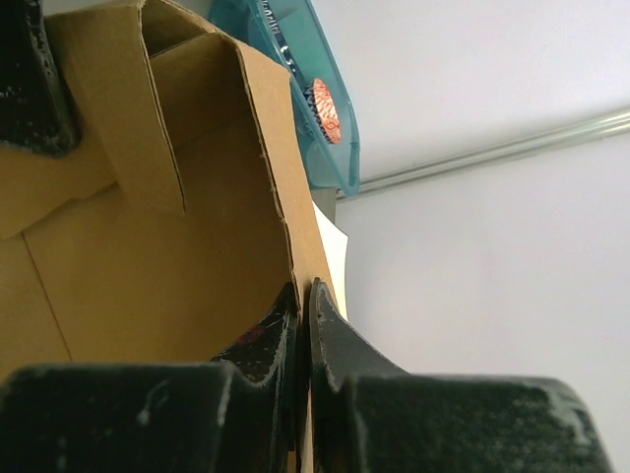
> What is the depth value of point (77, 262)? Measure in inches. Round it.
~8 in
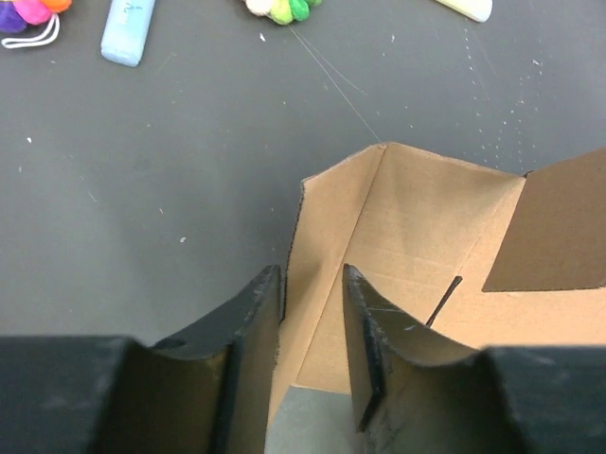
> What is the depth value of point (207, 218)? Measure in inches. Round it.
~10 in
